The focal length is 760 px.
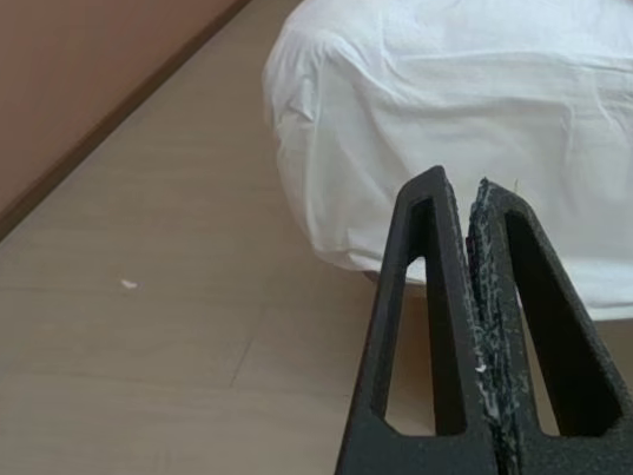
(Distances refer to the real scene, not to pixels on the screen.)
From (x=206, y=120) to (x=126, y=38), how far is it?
28.1cm

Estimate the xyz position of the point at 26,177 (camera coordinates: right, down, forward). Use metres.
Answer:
(-0.564, -0.118, 1.589)

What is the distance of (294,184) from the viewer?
2.643ft

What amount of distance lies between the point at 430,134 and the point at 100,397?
2.157 feet

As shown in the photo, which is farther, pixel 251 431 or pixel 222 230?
pixel 222 230

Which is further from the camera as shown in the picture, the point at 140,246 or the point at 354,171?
the point at 140,246

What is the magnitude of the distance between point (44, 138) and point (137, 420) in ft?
2.556

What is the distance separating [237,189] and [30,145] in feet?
1.349

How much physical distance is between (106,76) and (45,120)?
0.265 meters

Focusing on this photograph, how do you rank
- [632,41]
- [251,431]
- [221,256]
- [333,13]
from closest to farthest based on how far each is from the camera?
[632,41] → [333,13] → [251,431] → [221,256]

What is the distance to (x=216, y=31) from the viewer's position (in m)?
2.481

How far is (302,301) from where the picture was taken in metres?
1.269

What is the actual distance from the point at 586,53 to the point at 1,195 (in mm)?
1193

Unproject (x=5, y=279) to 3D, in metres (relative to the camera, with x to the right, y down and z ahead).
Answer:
(-0.529, 0.074, 1.392)

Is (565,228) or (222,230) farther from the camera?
(222,230)

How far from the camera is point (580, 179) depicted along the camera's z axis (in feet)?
2.308

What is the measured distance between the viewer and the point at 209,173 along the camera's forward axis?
1.676 meters

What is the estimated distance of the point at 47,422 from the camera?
1.091 metres

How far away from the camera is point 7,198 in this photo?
5.039 ft

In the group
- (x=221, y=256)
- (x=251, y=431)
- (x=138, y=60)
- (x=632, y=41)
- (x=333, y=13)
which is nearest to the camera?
(x=632, y=41)

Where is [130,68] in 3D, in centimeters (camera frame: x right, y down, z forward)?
(-45.4, -41.8, 196.9)

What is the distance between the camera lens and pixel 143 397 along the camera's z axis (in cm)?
111.6

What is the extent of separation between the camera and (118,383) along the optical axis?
3.759 ft
